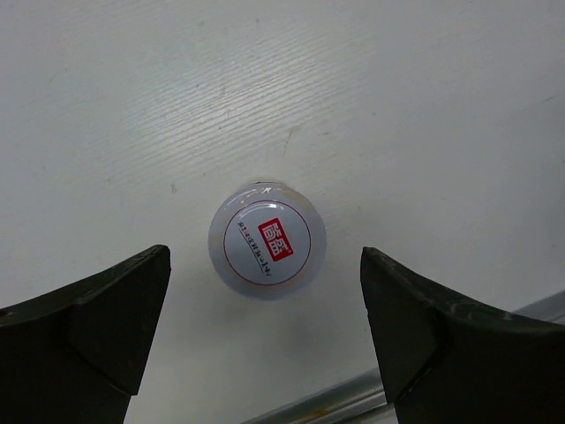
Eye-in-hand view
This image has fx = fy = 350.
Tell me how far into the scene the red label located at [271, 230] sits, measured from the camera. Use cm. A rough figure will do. 18 centimeters
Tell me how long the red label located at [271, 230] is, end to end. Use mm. 20 millimeters
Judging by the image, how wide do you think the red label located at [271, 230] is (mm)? 11 millimeters
